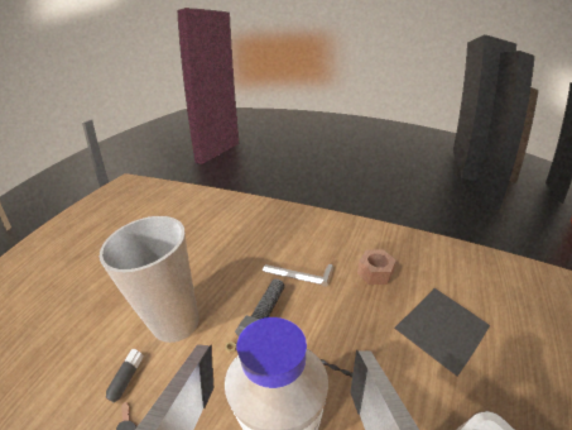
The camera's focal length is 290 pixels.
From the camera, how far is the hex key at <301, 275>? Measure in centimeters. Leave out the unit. 31.4
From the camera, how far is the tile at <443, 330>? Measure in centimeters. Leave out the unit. 24.1
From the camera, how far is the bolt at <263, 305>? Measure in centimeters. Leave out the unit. 26.2
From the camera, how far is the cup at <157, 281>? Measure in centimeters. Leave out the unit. 19.6
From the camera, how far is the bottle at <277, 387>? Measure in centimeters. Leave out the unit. 10.6
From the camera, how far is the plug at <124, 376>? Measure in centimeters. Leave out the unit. 19.5
